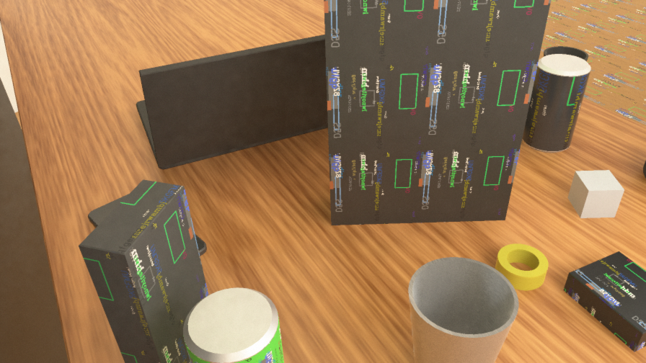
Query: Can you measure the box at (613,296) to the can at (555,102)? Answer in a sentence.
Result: It comes to 29.6 centimetres.
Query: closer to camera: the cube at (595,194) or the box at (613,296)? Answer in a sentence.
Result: The box is the nearer one.
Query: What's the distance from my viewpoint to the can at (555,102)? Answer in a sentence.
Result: The depth is 70.5 centimetres.
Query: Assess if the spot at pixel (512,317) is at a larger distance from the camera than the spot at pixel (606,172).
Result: Nope.
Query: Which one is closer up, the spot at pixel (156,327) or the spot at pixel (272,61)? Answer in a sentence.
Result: The spot at pixel (156,327) sits closer.
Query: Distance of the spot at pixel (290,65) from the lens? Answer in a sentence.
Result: The depth is 66.1 centimetres.
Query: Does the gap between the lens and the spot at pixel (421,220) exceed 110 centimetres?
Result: Nope.
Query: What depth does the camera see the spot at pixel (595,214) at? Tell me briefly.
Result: 63.1 centimetres, roughly.
